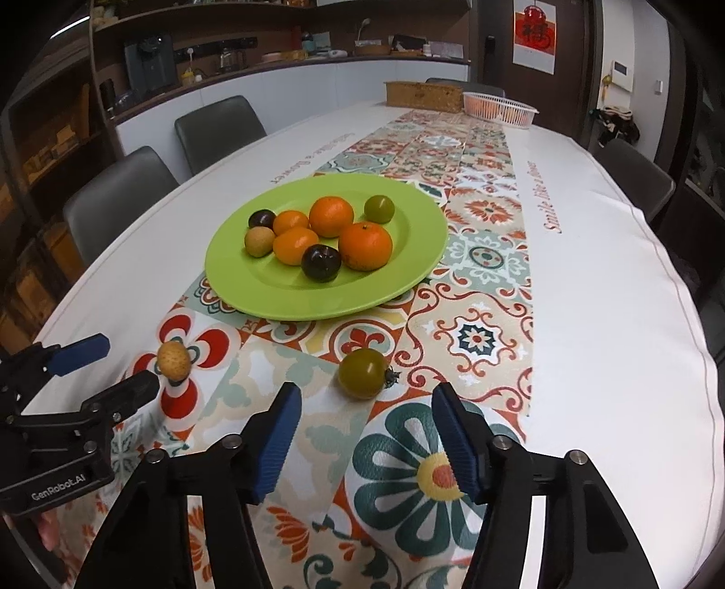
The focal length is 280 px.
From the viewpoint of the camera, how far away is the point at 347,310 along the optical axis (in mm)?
169

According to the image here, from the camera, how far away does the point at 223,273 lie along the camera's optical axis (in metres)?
0.204

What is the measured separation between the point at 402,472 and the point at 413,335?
0.087 meters

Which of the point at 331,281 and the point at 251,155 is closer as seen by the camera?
the point at 331,281

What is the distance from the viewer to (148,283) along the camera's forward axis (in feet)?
0.773

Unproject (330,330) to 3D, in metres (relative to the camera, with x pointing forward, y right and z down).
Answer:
(0.185, -0.025, 0.012)

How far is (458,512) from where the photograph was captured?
0.108 m

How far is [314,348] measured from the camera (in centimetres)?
17.6

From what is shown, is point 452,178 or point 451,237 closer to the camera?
point 451,237

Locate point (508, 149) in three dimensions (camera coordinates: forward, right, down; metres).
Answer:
(0.456, 0.295, -0.338)

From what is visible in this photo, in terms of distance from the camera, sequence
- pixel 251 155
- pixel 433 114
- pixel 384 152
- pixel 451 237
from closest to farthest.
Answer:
1. pixel 451 237
2. pixel 384 152
3. pixel 251 155
4. pixel 433 114

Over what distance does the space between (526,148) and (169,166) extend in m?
1.114

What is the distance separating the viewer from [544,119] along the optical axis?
4.734 feet

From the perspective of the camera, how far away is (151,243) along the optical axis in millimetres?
294

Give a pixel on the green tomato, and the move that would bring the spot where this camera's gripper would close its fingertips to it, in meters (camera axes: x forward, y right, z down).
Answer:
(364, 373), offset (0.011, -0.003, -0.005)

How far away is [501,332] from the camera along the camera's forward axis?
6.95 inches

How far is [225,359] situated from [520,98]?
95.41 inches

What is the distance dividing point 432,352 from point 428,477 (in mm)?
77
